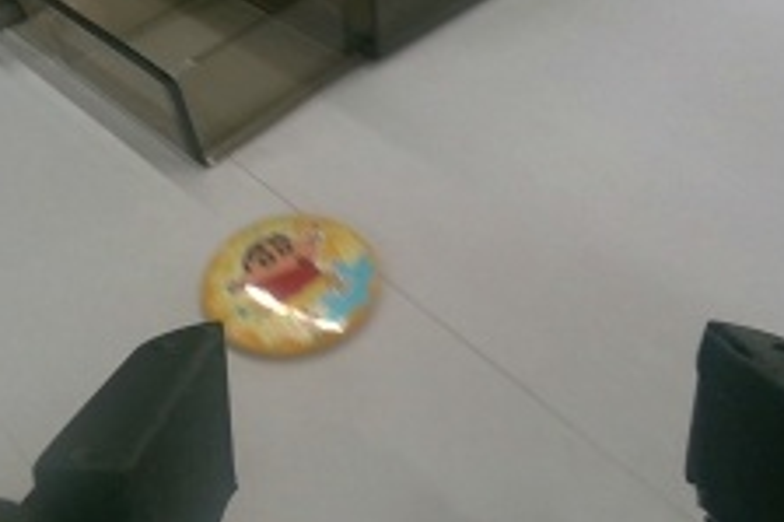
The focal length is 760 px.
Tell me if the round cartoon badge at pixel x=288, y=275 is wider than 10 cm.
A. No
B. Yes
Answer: A. No
